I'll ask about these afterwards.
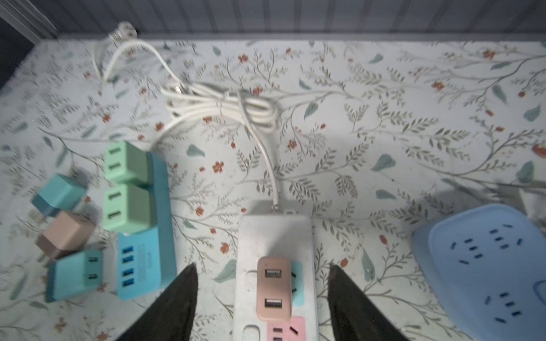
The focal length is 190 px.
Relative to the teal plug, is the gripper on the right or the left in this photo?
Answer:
right
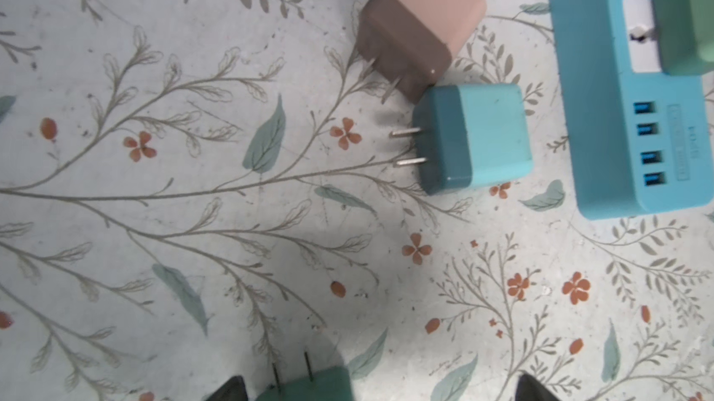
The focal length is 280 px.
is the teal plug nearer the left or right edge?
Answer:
right
